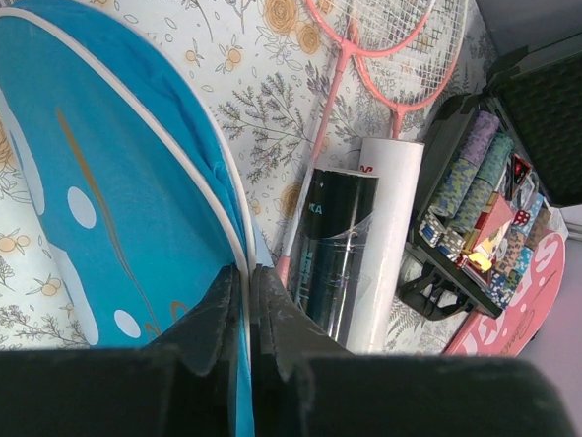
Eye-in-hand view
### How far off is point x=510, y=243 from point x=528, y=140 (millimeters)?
Just about 149 mm.

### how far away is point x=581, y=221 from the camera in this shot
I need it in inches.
That's 37.6 in.

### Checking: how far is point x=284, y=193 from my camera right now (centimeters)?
Looks like 43.9 cm.

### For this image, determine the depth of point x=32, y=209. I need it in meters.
Its depth is about 0.293 m.

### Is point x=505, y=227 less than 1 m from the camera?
Yes.

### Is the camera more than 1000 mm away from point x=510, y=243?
No.

